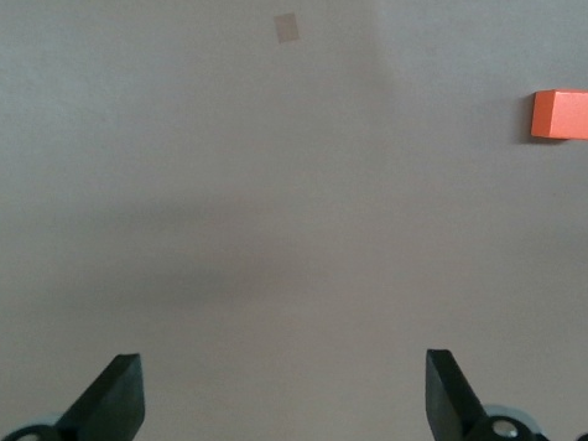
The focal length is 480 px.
Prompt: With depth held fixed, what translation aligns the gripper with the orange cube? Answer in m. Format: JSON Positive means right and up.
Response: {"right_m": 0.261, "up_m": 0.102}

Prompt: How far forward must the end effector still travel before its fingertips come level with the orange cube? Answer in m. Format: JSON
Response: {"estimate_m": 0.330}

